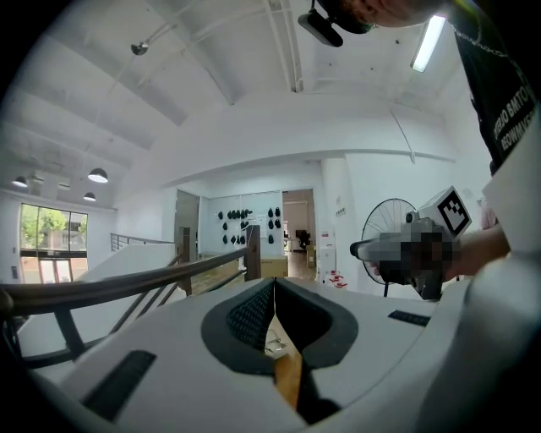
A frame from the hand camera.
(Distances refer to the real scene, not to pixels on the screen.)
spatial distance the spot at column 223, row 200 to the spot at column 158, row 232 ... 6.9 feet
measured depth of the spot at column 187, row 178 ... 6.7 feet
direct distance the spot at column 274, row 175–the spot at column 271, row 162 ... 6.5 feet
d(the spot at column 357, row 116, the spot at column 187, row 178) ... 9.6 feet
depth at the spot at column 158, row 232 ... 7.8 feet
